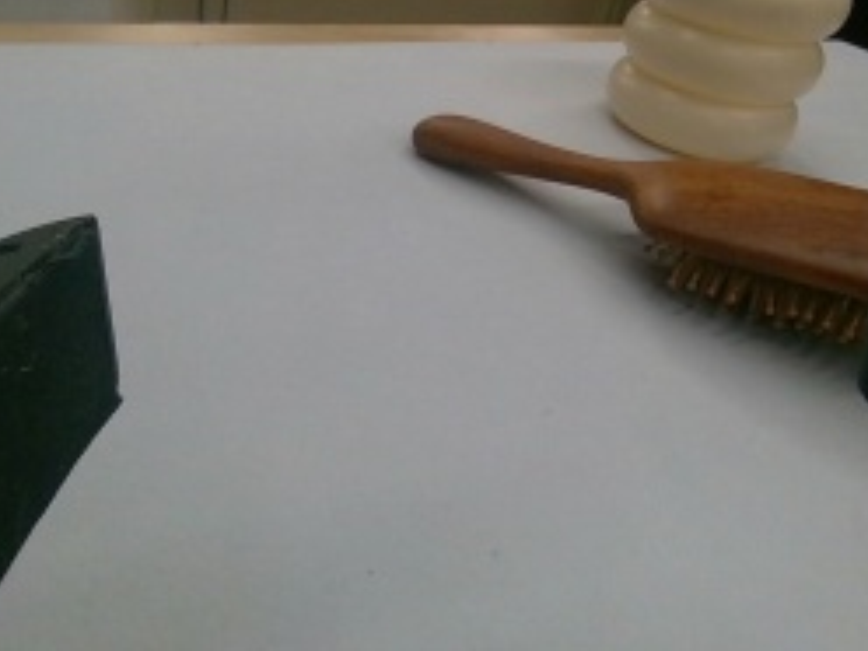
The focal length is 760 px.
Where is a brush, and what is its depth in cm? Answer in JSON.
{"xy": [768, 239], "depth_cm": 25.2}
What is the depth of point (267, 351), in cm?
22.5
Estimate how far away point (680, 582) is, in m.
0.178
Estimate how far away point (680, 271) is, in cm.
27.9
